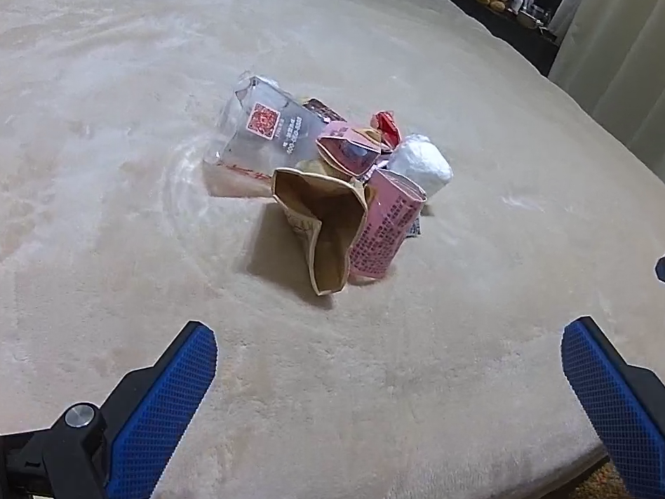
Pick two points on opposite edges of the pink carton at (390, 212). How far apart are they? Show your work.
Physical size ≈ 7.1 cm
Edge pixels: (374, 281), (399, 175)
Size in pixels = √((399 − 374)² + (281 − 175)²) = 109 px
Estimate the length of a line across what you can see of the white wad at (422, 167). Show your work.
Physical size ≈ 4.9 cm
Edge pixels: (398, 146), (445, 187)
Size in pixels = √((445 − 398)² + (187 − 146)²) = 62 px
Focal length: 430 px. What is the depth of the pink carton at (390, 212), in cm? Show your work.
Depth = focal length × physical size / size in pixels = 430 × 7.1 / 109 = 28.0 cm
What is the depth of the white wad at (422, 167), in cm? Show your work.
Depth = focal length × physical size / size in pixels = 430 × 4.9 / 62 = 34.0 cm
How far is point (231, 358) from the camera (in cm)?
20.4
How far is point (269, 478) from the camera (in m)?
0.18
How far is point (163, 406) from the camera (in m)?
0.08
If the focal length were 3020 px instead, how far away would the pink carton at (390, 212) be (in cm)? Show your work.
Depth = focal length × physical size / size in pixels = 3020 × 7.1 / 109 = 196.7 cm
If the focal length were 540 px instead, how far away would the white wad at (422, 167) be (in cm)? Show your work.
Depth = focal length × physical size / size in pixels = 540 × 4.9 / 62 = 42.7 cm
